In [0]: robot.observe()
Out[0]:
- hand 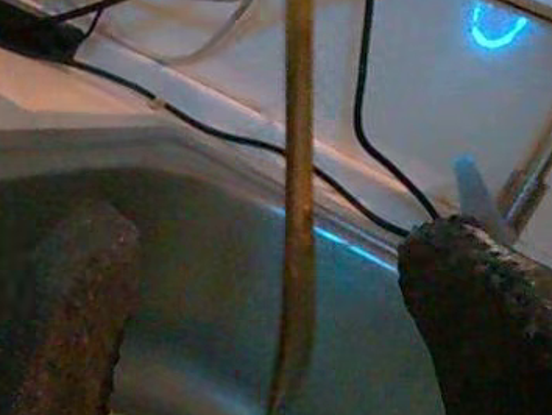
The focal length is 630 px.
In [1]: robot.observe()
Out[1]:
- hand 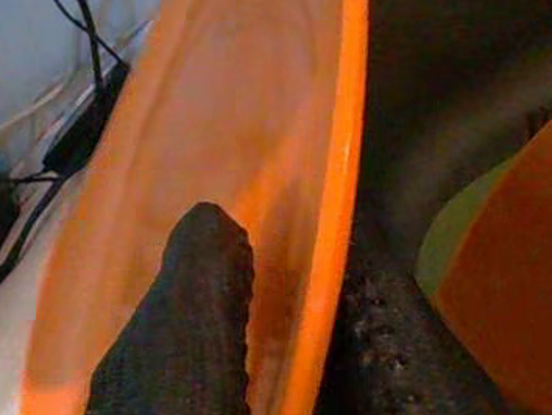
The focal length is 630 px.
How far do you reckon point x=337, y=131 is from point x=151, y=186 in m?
0.151
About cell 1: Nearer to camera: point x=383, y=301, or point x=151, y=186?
point x=383, y=301
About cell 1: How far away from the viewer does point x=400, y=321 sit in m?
0.068
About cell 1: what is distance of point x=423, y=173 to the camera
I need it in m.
0.445
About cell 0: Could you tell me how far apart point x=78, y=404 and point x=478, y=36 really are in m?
0.477
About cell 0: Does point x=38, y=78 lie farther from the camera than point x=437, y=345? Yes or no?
yes
